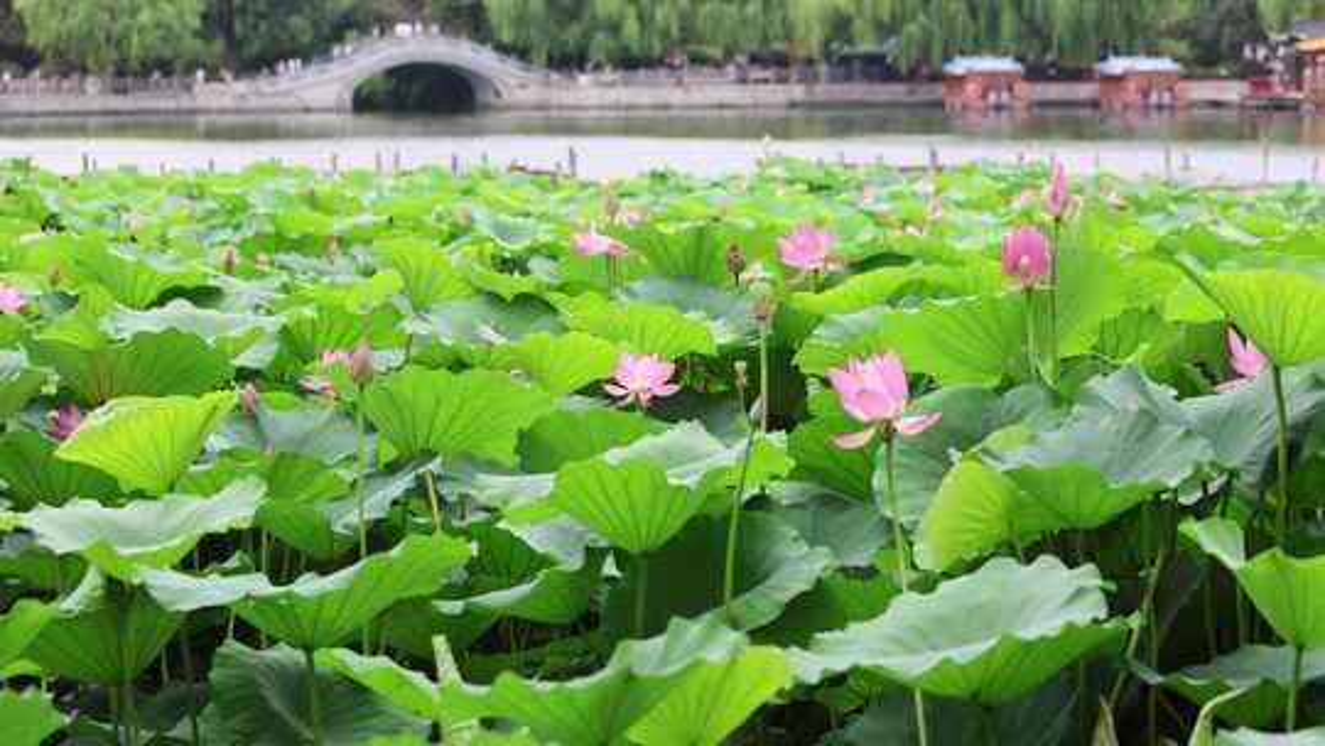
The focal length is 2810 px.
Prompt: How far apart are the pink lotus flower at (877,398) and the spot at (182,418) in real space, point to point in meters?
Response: about 1.41 m

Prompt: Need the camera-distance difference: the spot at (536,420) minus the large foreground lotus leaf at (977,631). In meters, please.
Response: about 1.16 m

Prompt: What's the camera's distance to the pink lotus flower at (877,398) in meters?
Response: about 4.82 m

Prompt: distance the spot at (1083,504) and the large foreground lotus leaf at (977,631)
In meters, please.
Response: about 0.46 m

